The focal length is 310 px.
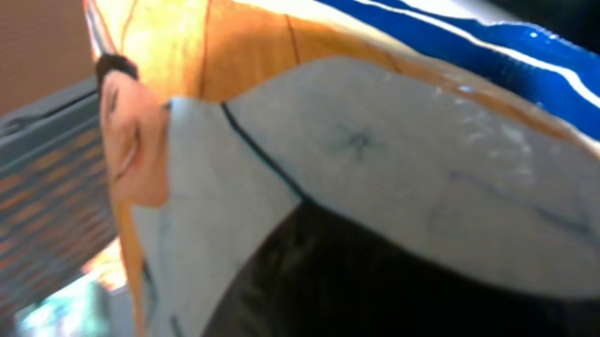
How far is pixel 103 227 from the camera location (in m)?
0.406

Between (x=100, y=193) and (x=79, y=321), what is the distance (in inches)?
6.45

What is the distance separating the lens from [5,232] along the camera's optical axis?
0.922 feet

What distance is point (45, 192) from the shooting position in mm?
295

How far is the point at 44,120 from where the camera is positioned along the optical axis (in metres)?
0.257

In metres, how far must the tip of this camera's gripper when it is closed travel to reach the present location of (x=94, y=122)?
0.300

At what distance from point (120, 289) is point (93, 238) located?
7.8 cm

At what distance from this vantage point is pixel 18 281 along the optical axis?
328 mm

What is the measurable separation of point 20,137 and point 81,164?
0.074 meters

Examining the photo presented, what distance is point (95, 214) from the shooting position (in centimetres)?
37.8

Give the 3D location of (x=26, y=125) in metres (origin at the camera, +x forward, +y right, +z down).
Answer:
(0.249, -0.228, -0.036)

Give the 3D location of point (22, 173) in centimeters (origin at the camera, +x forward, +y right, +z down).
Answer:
(26.3, -24.5, 0.4)

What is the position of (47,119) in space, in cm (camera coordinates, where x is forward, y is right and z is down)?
(25.8, -21.9, -4.3)

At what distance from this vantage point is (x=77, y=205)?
34.2 cm

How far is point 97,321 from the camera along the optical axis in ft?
1.246

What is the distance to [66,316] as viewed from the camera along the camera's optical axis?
0.373 metres

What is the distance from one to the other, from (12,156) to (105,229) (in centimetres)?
19.4

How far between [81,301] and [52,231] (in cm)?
11.6

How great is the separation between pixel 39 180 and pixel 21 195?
0.018m
